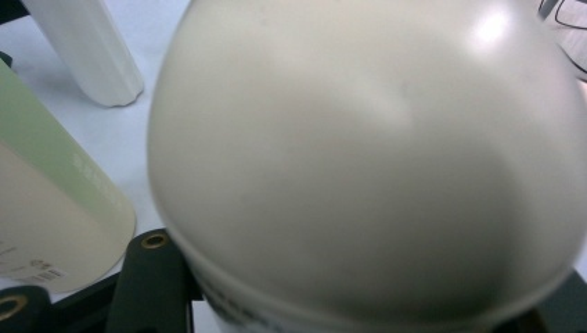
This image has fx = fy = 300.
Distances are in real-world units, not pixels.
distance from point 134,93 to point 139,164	0.085 metres
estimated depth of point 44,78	0.323 metres
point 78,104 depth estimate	0.299 metres
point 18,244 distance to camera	0.145 metres
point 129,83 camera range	0.288 metres
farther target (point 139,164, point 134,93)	point 134,93
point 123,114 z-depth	0.292 metres
